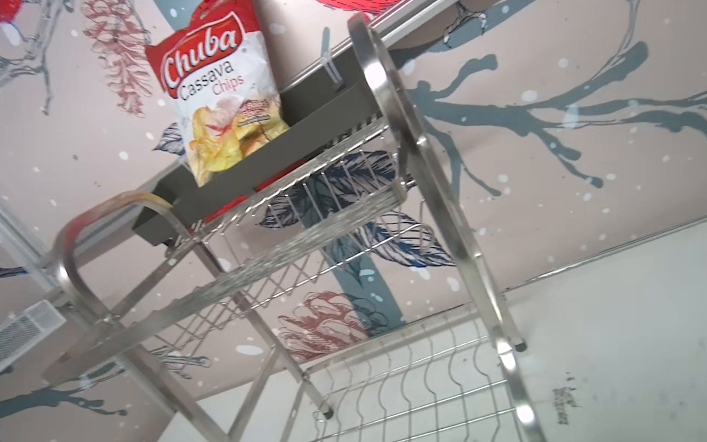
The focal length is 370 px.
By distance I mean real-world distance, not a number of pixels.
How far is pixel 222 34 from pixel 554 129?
46.6 cm

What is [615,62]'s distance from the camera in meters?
0.480

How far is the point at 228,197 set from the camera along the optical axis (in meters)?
0.487

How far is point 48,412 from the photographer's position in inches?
28.38

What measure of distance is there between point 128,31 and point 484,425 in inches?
28.96

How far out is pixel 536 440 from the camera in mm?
243

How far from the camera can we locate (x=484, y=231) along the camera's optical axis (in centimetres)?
60.9

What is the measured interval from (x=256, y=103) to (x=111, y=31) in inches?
12.64

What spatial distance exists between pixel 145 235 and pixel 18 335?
1.266 ft

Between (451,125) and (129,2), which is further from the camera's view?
(129,2)

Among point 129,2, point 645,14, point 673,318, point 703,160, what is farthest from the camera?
point 129,2

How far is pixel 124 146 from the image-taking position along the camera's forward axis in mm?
694

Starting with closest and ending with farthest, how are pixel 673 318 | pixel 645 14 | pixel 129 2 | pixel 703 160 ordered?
pixel 673 318, pixel 645 14, pixel 703 160, pixel 129 2

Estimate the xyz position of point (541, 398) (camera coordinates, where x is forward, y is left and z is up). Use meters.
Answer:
(0.401, -0.218, -0.193)

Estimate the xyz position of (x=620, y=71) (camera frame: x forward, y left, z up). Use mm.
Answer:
(482, -348, 180)

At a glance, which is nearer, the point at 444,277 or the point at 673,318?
the point at 673,318

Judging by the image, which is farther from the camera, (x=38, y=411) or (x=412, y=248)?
(x=38, y=411)

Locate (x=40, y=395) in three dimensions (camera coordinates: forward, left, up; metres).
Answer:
(0.723, 0.608, -0.321)

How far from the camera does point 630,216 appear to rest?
1.780 ft

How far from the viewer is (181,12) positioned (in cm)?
58.9

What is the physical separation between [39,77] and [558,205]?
2.873 ft

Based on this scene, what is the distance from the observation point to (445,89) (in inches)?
21.42

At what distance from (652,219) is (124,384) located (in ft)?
3.582
